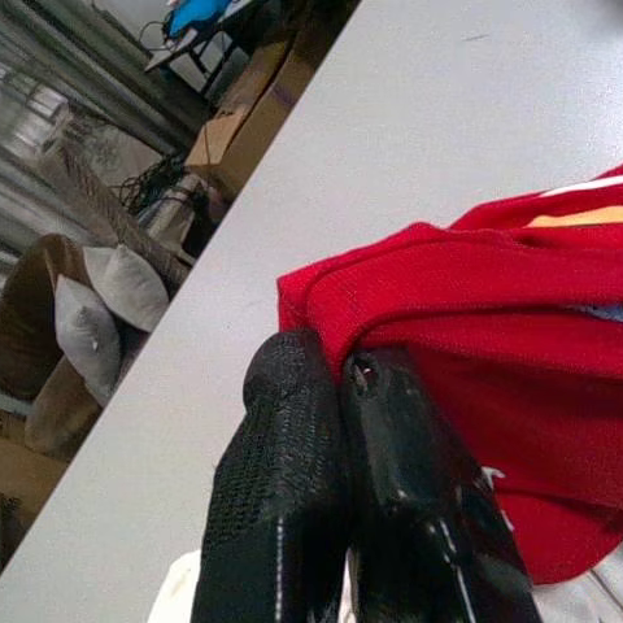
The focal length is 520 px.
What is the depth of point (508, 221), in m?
0.222
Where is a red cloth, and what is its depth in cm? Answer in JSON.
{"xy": [567, 399], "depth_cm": 10.9}
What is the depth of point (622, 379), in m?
0.108
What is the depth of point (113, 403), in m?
0.654
